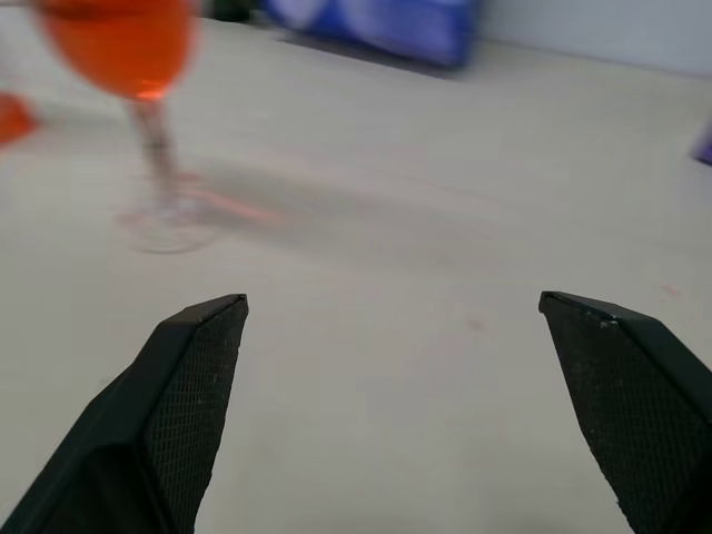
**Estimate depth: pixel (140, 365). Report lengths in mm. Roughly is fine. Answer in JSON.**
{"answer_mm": 67}

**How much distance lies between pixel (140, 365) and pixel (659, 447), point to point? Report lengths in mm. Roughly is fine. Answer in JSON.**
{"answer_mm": 80}

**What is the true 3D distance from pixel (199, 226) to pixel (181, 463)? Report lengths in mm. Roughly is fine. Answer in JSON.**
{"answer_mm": 229}

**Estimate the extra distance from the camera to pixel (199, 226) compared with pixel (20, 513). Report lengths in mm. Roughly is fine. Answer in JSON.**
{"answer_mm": 224}

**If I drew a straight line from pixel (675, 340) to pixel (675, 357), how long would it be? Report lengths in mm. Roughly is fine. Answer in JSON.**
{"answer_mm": 5}

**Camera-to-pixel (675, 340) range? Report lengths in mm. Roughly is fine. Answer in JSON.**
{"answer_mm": 72}

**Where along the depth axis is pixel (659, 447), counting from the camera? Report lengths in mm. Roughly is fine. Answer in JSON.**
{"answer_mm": 65}

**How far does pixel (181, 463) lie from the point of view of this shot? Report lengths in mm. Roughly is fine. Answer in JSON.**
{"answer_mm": 67}

